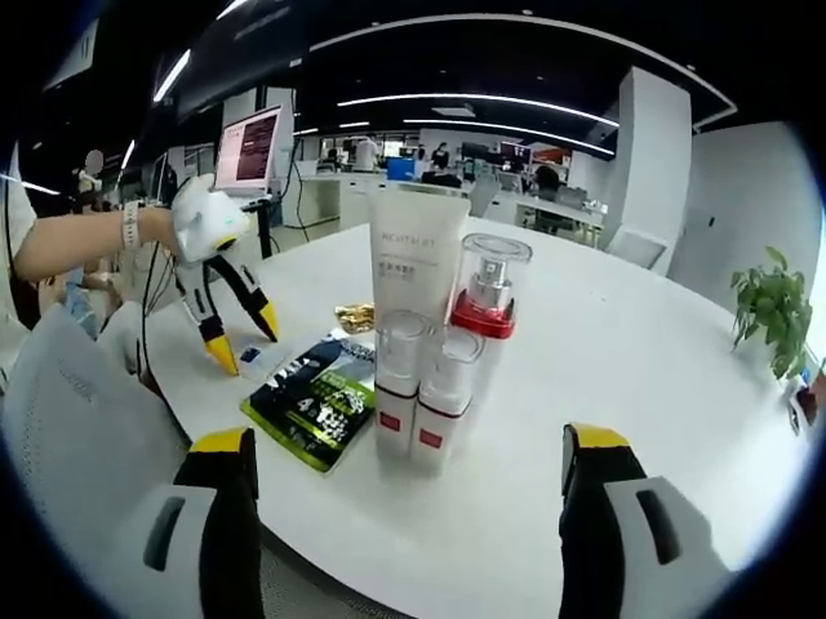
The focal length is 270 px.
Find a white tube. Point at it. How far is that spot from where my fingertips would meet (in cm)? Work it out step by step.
Where the fingertips would meet: pixel (431, 421), depth ≈ 12.8 cm
White tube: pixel (417, 228), depth ≈ 14.6 cm
Ahead = object depth - fingertip depth = 14.6 - 12.8 = 1.8 cm
Right of the fingertips ≈ -0.7 cm
Down from the fingertips ≈ -10.0 cm
Distance = √(ahead² + right² + down²) = √(1.8² + (-0.7)² + (-10.0)²) = 10.2 cm
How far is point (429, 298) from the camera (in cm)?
15.8
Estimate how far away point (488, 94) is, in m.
3.465
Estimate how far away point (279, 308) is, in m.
0.381
